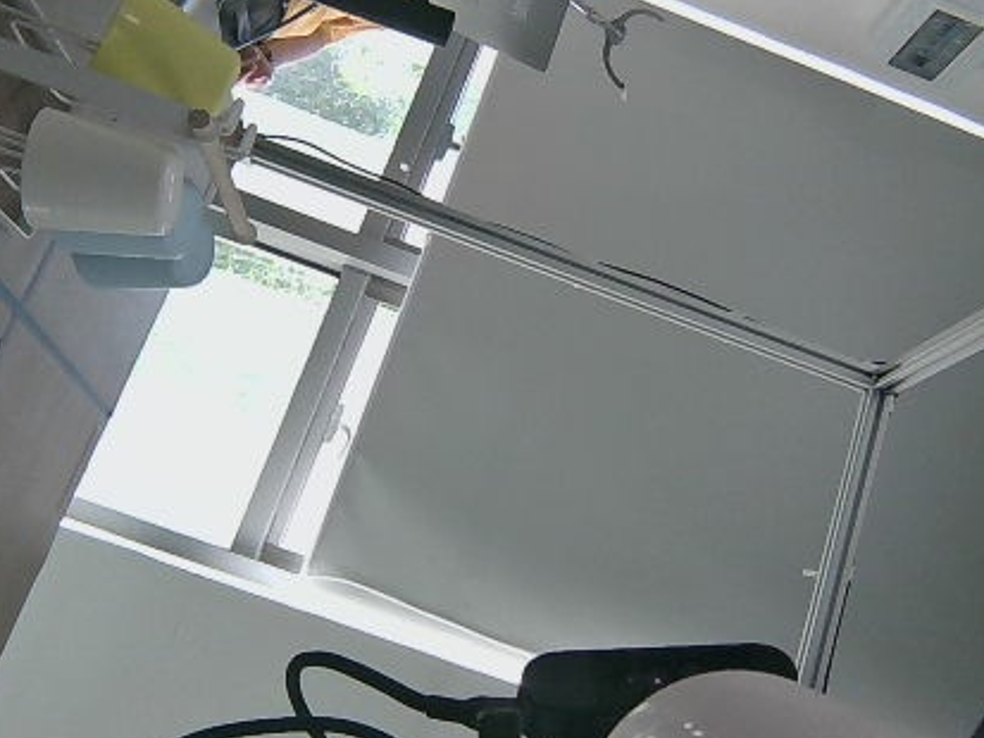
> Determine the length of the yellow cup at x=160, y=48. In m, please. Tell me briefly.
The longest visible dimension of the yellow cup at x=160, y=48 is 0.081m.
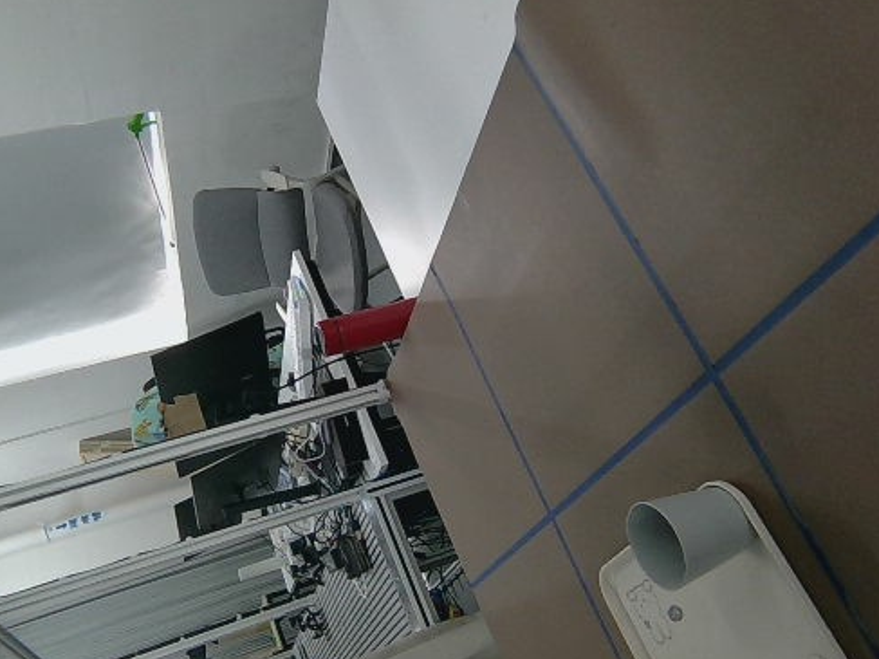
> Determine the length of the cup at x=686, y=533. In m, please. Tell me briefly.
The longest visible dimension of the cup at x=686, y=533 is 0.098m.
